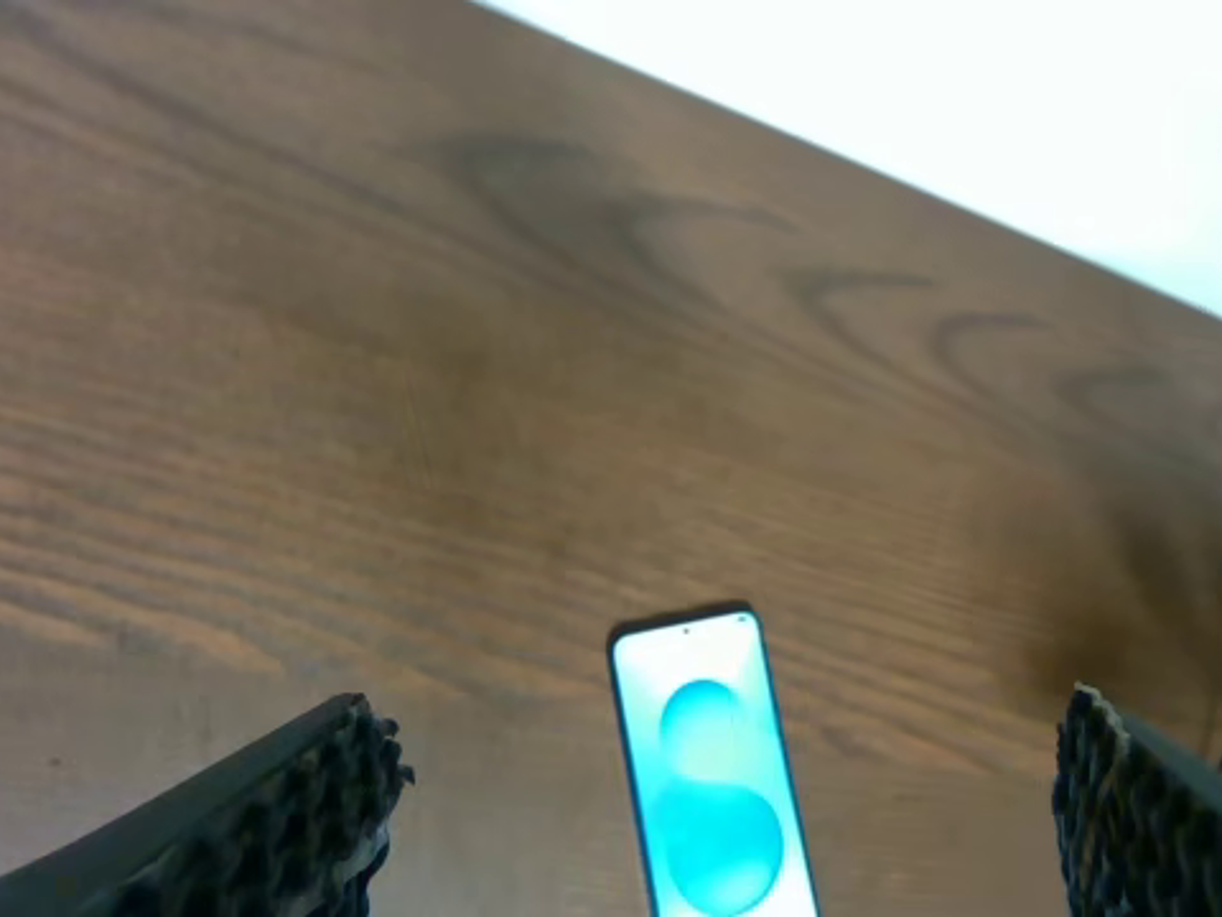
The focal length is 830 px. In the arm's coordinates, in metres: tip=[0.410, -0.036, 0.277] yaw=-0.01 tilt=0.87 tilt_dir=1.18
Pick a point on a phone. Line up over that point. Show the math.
Phone: at (696, 709)
Spot straight below the gripper: (449, 744)
Offset right in the picture ~ 0.105 m
Offset up in the picture ~ 0.017 m
Picture right, in the arm's axes = (cos(yaw), sin(yaw)) = (cos(-0.01), sin(-0.01)) = (1.000, -0.010)
Picture up, in the arm's axes = (-sin(yaw), cos(yaw)) = (0.010, 1.000)
Move = offset right * picture right + offset up * picture up = 0.105 * (1.000, -0.010) + 0.017 * (0.010, 1.000) = (0.105, 0.016) m
Target = tip + move = (0.410, -0.036) + (0.105, 0.016) = (0.515, -0.020) m
Length of the move = sqrt(0.105**2 + 0.016**2) = 0.106 m
Lined up before moving (within 0.02 m)? 0.106 >= 0.02, so no
